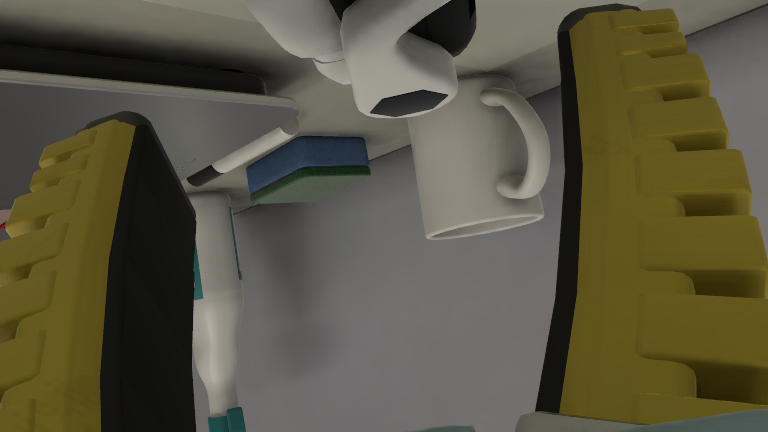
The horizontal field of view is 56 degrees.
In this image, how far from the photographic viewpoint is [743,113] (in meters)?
0.443

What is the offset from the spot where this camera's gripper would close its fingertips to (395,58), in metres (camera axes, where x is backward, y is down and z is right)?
(-0.033, -0.023, 0.007)

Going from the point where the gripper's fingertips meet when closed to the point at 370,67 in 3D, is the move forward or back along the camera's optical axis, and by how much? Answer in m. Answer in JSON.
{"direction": "forward", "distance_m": 0.036}

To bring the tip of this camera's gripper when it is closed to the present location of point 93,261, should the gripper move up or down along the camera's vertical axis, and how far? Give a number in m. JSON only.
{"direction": "down", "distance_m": 0.022}

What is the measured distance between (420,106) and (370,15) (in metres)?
0.059

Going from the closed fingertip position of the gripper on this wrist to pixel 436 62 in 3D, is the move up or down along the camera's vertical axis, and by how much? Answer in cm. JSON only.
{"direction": "up", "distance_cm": 2.6}

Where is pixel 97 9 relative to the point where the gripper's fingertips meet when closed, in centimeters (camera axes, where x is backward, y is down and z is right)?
(-15.4, -6.9, -11.3)

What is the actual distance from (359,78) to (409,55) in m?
0.014

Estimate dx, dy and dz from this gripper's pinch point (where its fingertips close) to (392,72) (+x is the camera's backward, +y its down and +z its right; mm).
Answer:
(-42, -21, 7)

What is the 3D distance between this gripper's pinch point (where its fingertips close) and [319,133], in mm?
404

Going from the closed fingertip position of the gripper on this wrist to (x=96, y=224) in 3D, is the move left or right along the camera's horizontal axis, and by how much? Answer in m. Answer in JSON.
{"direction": "left", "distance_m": 0.039}

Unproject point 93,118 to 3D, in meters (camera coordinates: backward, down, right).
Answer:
(-0.344, -0.047, -0.140)

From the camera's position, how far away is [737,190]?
3.19 inches

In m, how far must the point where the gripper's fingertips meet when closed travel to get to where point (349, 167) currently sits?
0.413

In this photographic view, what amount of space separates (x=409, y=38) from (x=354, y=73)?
1.8 centimetres

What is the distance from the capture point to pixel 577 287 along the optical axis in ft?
0.257

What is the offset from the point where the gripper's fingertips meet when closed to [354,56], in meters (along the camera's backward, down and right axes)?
(-0.028, -0.022, -0.002)

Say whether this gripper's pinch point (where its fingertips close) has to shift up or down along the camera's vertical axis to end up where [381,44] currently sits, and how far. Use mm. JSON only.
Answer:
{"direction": "up", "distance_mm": 23}

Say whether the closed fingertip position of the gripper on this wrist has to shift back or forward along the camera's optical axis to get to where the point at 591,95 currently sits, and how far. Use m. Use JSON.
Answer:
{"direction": "back", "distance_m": 0.034}

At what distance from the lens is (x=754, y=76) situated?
438 millimetres
